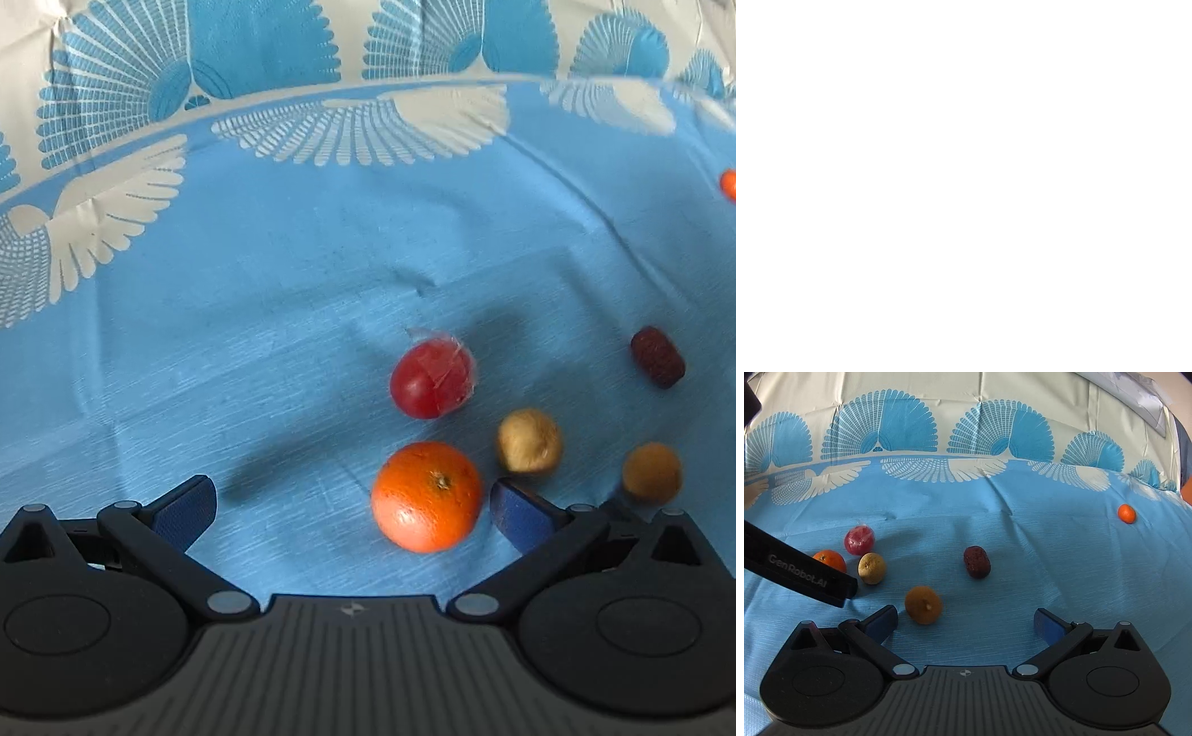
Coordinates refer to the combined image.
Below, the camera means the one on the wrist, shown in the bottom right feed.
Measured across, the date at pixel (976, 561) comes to 21 millimetres.
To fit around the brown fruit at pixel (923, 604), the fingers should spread 25 millimetres.
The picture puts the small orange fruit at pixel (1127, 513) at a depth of 280 millimetres.
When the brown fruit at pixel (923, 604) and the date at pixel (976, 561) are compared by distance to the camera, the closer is the brown fruit.
